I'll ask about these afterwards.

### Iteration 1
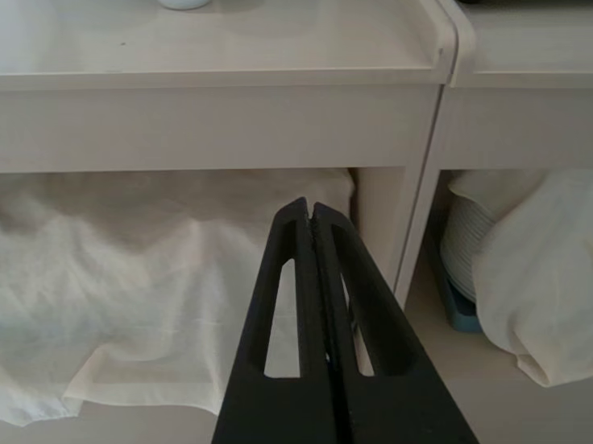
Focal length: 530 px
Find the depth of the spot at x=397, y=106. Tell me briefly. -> I'd estimate 47.0 centimetres.
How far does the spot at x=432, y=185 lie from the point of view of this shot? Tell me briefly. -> Roughly 53.3 centimetres.
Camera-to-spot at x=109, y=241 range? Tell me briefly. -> Close to 70.2 centimetres.

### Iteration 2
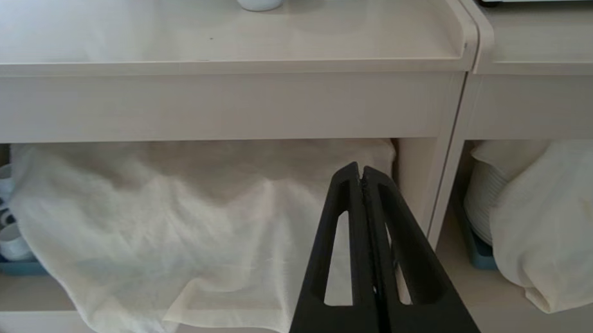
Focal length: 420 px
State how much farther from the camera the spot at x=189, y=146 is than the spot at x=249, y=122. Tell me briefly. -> Around 29.1 centimetres, I think.
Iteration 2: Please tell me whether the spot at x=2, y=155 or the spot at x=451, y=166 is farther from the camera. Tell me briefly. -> The spot at x=2, y=155.
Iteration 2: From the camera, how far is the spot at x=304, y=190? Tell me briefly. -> The spot at x=304, y=190 sits about 71.6 centimetres away.
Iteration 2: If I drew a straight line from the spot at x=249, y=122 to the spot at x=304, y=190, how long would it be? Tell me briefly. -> About 25.0 centimetres.
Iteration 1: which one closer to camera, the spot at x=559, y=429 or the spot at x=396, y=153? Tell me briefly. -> The spot at x=396, y=153, I think.
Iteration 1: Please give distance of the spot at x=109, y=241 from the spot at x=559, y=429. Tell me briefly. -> 79.9 centimetres or so.
